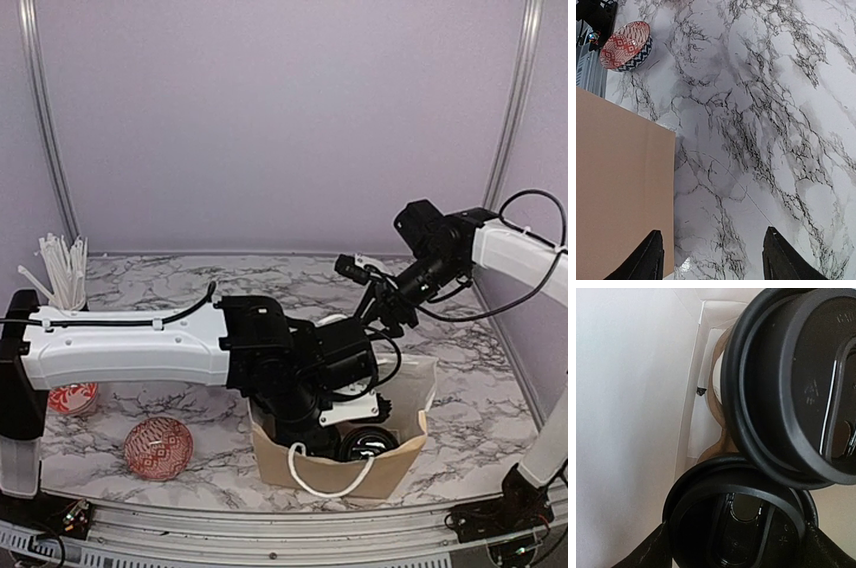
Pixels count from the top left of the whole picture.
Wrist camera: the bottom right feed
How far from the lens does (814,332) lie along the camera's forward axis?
0.226 feet

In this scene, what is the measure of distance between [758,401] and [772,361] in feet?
0.054

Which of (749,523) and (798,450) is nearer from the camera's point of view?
(798,450)

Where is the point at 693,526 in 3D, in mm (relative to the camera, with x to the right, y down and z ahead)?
(-13, 51, 94)

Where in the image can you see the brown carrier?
(719, 445)

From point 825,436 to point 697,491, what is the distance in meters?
0.062

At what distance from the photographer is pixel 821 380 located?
0.243 ft

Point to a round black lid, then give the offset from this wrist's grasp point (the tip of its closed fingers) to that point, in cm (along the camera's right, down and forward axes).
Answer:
[818,381], offset (3.3, -7.5, -1.7)

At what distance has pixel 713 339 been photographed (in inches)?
7.93

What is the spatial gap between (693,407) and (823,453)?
0.529ft

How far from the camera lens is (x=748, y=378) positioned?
0.249 ft

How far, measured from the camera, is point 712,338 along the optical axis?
0.201 meters

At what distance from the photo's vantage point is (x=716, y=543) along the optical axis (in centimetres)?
9.7

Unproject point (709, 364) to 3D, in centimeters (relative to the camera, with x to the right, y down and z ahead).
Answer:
(-0.8, -6.8, 20.6)

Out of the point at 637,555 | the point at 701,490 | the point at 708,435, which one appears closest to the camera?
the point at 637,555

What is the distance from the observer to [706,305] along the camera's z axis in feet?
0.649

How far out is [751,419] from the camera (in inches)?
3.08

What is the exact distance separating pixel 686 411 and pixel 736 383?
14.8 cm
